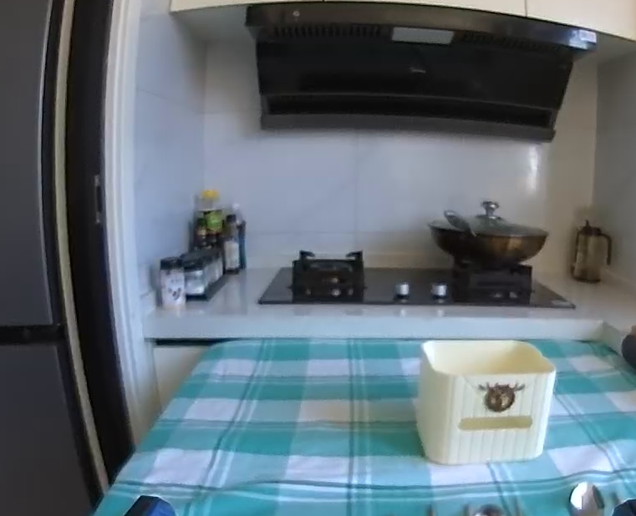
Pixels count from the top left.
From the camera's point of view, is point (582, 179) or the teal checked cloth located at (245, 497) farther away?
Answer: point (582, 179)
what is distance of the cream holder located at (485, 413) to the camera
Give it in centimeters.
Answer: 57.4 centimeters
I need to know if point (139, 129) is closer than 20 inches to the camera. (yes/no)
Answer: no
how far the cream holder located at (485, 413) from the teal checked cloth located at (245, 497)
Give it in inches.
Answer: 11.8 inches
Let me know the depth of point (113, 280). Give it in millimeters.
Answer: 1003 millimeters
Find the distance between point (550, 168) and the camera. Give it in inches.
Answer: 60.5 inches
